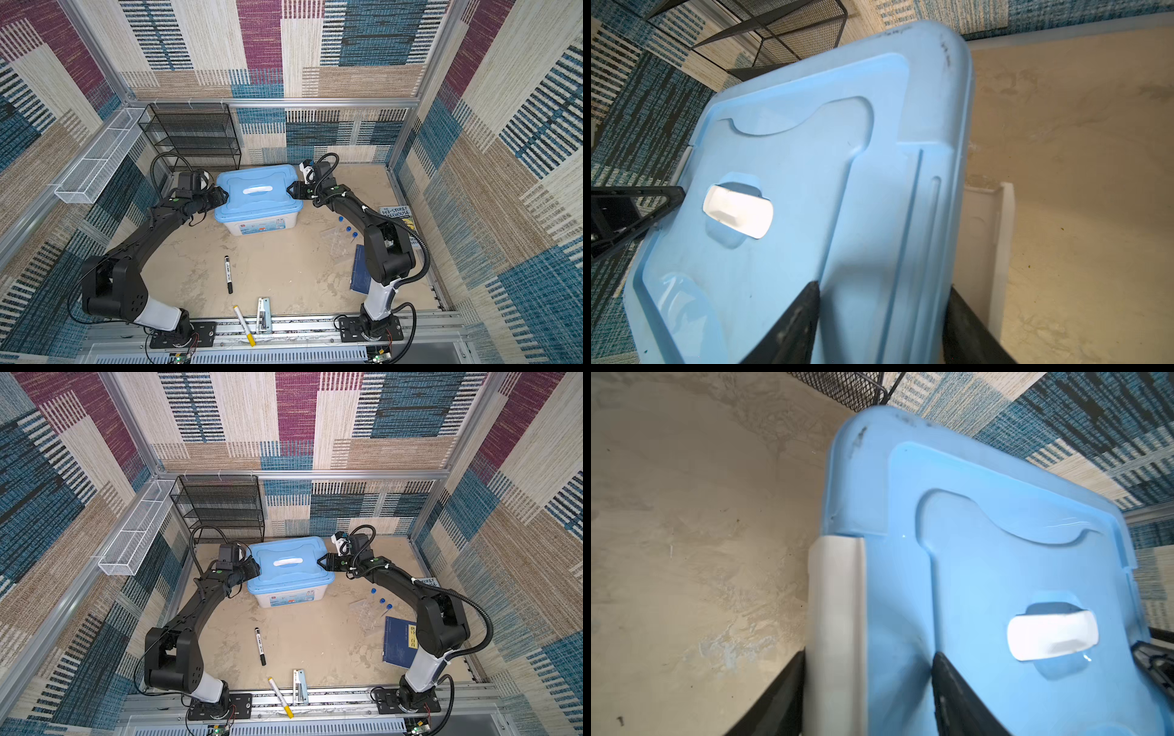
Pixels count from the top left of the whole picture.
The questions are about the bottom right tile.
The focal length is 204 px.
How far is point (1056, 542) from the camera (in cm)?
16.5
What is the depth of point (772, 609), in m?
0.228
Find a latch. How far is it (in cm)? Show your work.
Position in the image: (837, 623)
Opposite edges: (807, 636), (866, 636)
Size in the image = 866 - 807 = 59 px
Physical size ≈ 2.2 cm
Distance = focal length * physical size / size in the image = 204 * 2.2 / 59 = 7.6 cm
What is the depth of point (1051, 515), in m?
0.169
